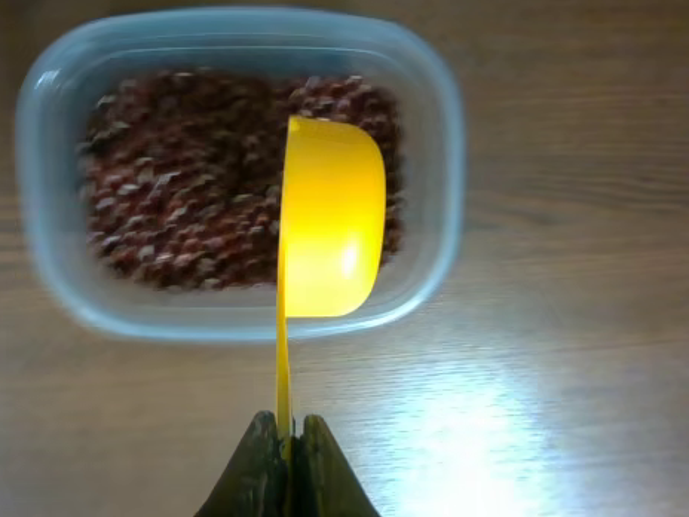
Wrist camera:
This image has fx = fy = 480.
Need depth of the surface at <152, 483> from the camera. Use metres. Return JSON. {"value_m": 0.261}
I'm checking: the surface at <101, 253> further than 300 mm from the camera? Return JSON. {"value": false}
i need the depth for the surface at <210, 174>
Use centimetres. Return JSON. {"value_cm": 23.3}
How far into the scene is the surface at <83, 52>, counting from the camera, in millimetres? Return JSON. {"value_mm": 220}
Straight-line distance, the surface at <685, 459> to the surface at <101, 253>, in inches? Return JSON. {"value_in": 14.6}
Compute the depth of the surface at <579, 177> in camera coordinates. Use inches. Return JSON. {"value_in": 11.0}
